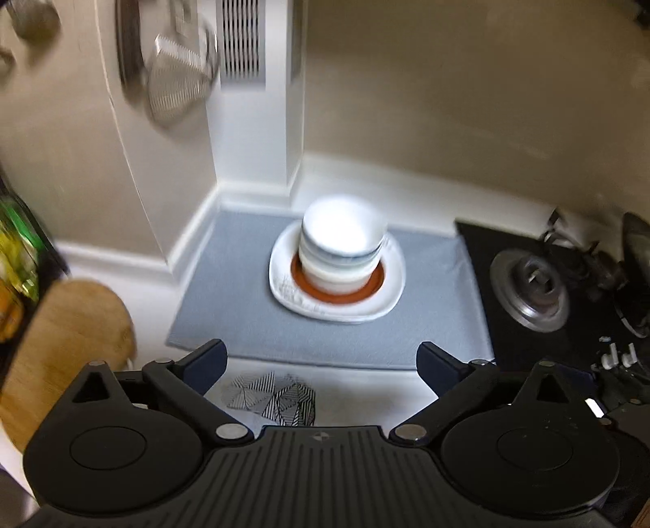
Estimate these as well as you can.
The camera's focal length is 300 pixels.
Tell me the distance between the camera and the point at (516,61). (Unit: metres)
0.408 meters
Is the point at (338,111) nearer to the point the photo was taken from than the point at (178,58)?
nope
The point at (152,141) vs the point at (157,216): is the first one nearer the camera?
yep
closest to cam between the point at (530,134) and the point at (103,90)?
the point at (103,90)
